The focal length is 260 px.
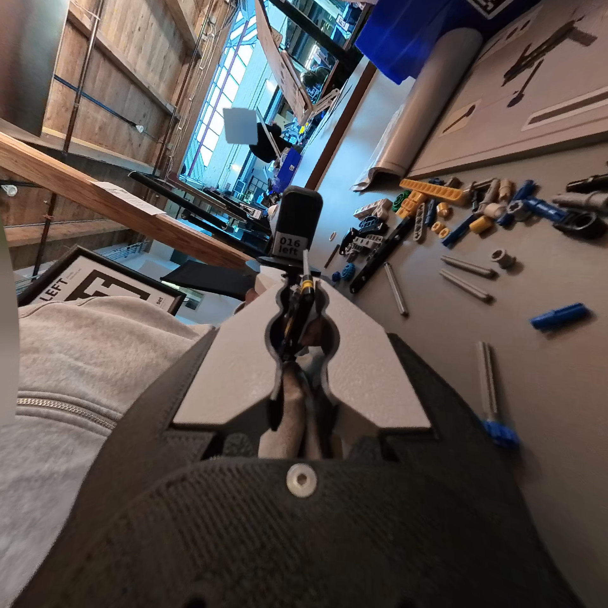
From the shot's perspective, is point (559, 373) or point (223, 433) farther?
point (559, 373)

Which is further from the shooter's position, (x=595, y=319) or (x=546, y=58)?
(x=546, y=58)

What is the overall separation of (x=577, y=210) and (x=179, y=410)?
16.0 cm

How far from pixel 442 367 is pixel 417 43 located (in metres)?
0.341

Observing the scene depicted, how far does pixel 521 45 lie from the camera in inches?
7.19

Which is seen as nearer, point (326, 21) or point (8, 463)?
point (8, 463)

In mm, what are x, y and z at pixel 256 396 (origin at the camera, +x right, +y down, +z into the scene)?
(-13, 25, 70)

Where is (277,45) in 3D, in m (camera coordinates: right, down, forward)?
(-0.114, -1.103, 1.087)

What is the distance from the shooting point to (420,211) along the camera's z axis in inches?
8.29

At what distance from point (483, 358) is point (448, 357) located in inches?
0.85

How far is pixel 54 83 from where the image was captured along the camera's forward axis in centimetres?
277.8

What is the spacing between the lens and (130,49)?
3.573 m

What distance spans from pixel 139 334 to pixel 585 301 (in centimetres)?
36.6

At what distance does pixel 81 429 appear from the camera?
196 mm

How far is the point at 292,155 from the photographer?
6.453 feet

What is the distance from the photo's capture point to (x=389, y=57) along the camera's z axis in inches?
11.87

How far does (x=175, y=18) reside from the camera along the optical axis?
162.49 inches

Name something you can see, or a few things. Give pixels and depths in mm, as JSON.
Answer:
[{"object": "black-and-yellow assembly", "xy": [301, 302], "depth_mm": 145}]
